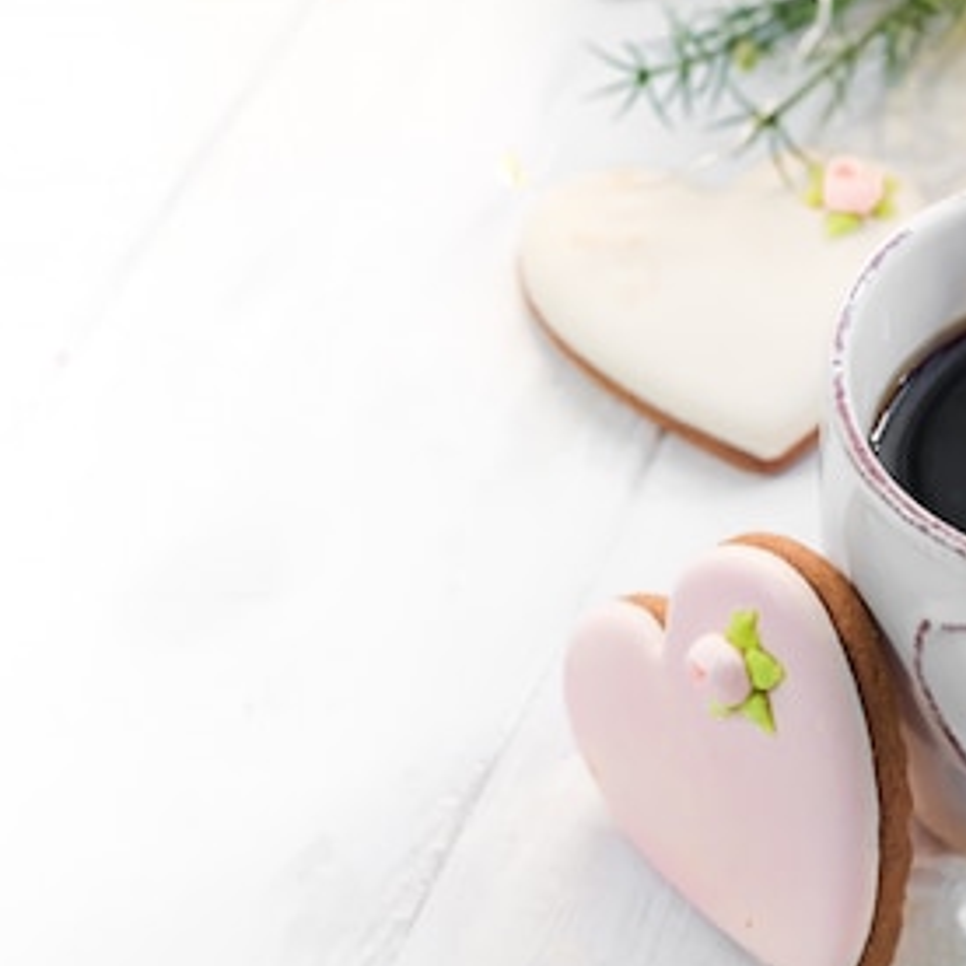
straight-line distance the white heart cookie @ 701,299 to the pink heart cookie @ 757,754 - 13.0 centimeters
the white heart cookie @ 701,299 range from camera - 69.1 centimeters
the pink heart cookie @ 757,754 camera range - 58.2 centimeters
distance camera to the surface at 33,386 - 69.3 centimeters
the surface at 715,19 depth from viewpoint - 76.4 centimeters
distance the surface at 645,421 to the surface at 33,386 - 11.1 centimeters
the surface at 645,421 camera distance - 68.8 centimeters
